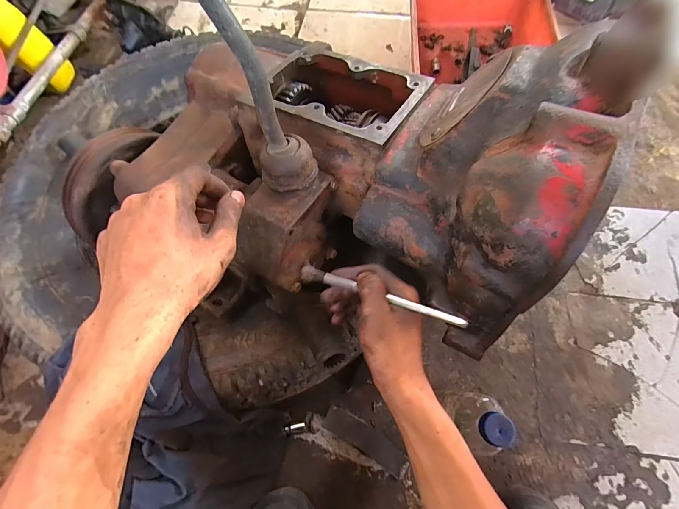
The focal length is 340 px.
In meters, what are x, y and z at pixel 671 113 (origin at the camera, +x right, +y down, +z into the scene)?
(0.757, -0.322, 0.766)

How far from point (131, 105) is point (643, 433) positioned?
1034 mm

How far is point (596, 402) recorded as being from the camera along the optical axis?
548 millimetres

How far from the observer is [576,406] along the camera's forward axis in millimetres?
547

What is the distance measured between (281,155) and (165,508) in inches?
20.17

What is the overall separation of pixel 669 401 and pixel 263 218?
697 mm

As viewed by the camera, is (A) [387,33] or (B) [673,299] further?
(A) [387,33]

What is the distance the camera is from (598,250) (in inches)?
25.34

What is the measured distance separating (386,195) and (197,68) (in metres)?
0.347

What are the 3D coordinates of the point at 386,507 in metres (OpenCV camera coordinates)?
(0.071, 0.384, 0.508)

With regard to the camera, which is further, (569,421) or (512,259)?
(569,421)

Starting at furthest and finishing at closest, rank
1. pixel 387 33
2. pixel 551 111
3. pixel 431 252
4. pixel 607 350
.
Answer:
pixel 387 33
pixel 607 350
pixel 431 252
pixel 551 111

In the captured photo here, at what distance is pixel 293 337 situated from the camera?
444mm

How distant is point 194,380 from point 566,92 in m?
0.466

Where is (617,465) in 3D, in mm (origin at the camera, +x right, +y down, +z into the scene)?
(425, 323, 514)

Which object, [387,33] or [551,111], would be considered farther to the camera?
[387,33]

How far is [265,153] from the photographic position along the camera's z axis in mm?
341

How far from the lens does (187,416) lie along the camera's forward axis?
424 millimetres

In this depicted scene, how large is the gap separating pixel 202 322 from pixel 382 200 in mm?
303

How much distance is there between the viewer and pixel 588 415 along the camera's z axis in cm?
54.1

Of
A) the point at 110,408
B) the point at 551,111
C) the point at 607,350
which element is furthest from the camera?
the point at 607,350

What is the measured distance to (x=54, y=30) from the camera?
2.759ft

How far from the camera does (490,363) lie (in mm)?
578
